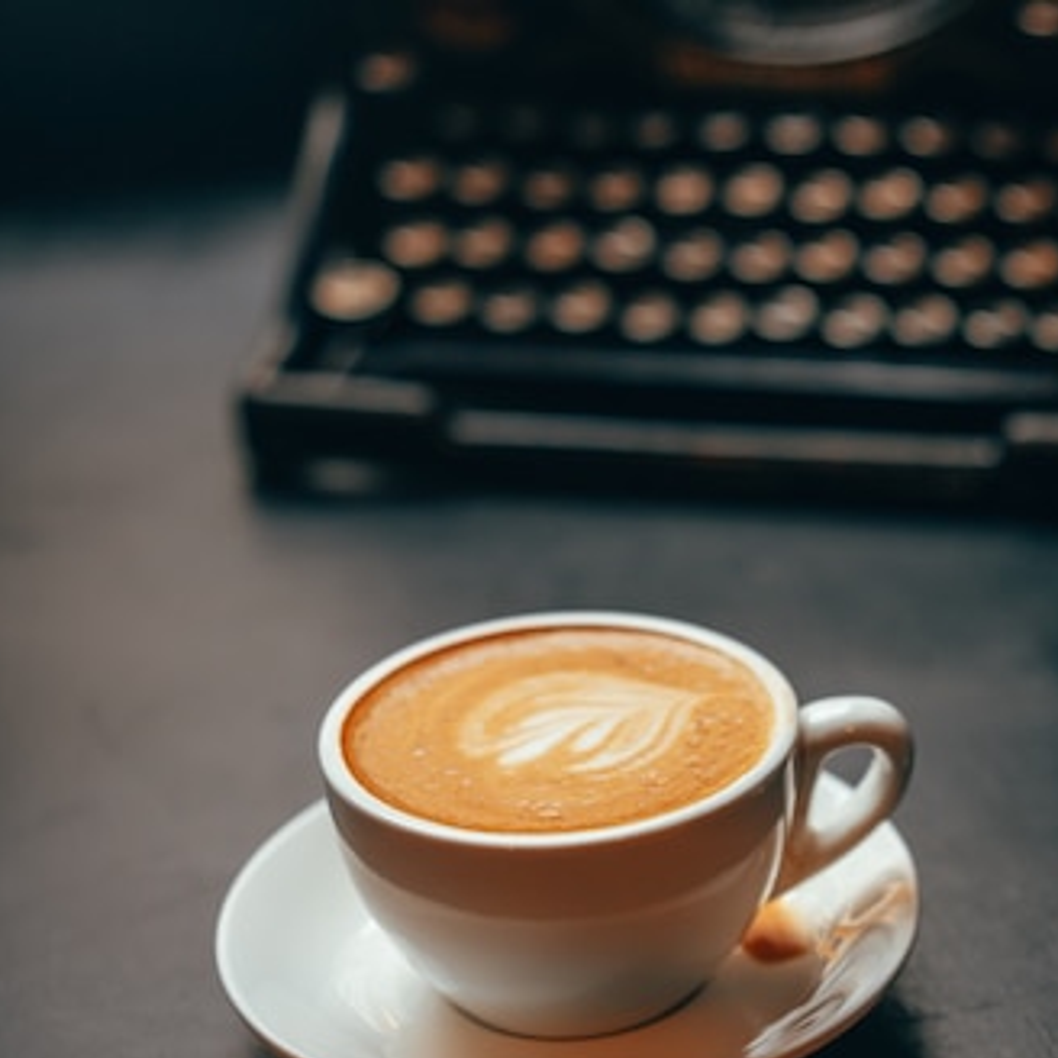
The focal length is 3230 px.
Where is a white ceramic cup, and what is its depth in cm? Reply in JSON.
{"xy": [611, 878], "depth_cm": 61.0}
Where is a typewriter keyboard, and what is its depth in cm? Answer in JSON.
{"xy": [762, 233], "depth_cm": 104.7}
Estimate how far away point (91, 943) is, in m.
0.708
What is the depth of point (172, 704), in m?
0.816
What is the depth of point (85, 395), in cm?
103.8
